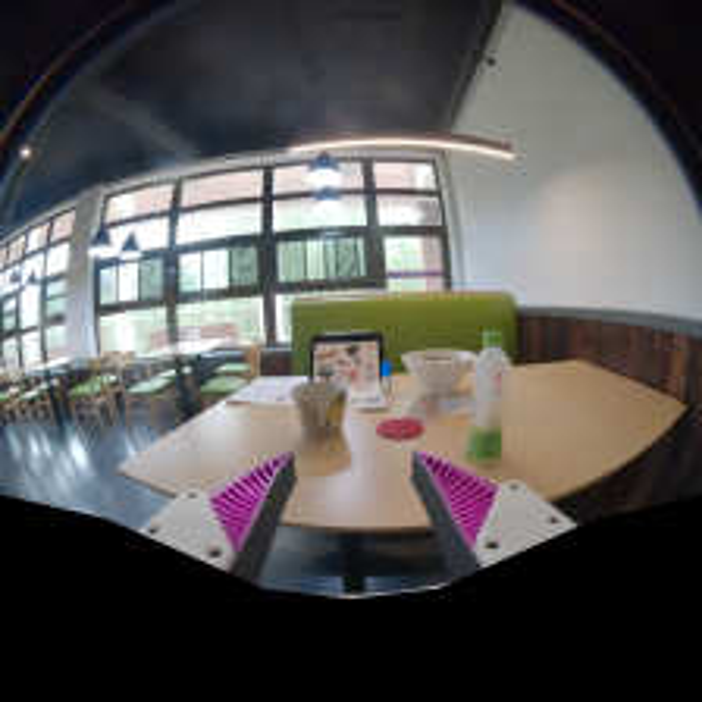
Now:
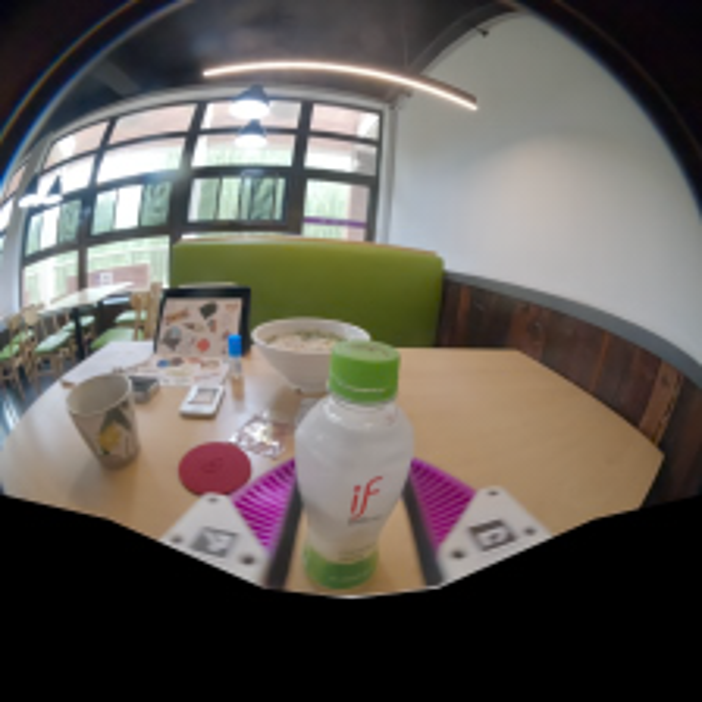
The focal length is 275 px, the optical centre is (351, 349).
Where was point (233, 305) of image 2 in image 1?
[371, 345]
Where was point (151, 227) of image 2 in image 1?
[243, 287]
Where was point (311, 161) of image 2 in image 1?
[383, 218]
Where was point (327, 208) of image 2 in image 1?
[402, 261]
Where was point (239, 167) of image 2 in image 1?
[320, 230]
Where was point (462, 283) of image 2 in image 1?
[531, 314]
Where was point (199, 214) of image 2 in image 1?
[288, 275]
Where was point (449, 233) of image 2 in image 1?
[516, 271]
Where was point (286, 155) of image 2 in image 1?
[360, 214]
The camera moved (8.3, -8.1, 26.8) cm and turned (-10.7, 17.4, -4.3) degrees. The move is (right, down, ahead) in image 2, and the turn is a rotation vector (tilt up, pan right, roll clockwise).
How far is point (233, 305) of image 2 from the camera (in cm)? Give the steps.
Same point in image 1: (371, 345)
Lens distortion: too large to triangulate
Depth by eye ~ 60.7 cm
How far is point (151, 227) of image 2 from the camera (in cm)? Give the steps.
Same point in image 1: (243, 287)
Lens distortion: too large to triangulate
Depth by eye ~ 220.6 cm
